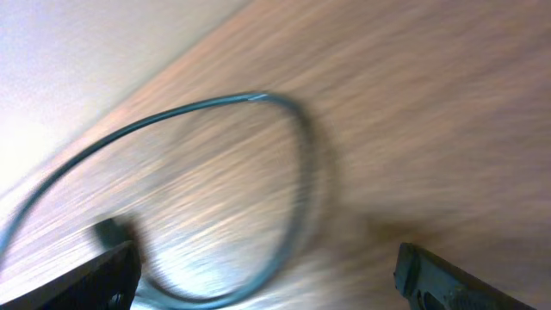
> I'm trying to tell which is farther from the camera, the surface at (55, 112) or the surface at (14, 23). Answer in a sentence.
I'd go with the surface at (55, 112).
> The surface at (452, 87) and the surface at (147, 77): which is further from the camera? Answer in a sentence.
The surface at (147, 77) is further.
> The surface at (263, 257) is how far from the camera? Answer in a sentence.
That's 14.0 centimetres.
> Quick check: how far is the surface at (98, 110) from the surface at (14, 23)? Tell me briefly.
About 9.5 centimetres apart.
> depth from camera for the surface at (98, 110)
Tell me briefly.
Somewhere near 28.5 centimetres.
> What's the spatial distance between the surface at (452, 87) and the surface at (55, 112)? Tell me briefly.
~33.0 centimetres
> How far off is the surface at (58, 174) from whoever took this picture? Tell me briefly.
Close to 28.0 centimetres.
